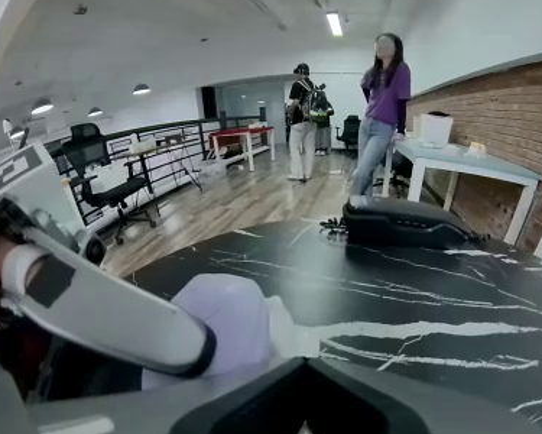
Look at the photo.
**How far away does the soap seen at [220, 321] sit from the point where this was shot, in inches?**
3.3 inches

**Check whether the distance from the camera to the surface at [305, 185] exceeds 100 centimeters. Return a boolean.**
True

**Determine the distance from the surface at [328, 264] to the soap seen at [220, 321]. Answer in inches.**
7.3 inches

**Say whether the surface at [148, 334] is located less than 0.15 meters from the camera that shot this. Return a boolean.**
True

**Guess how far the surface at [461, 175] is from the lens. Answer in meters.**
1.545 meters

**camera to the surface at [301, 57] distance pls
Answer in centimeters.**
447.3 centimeters

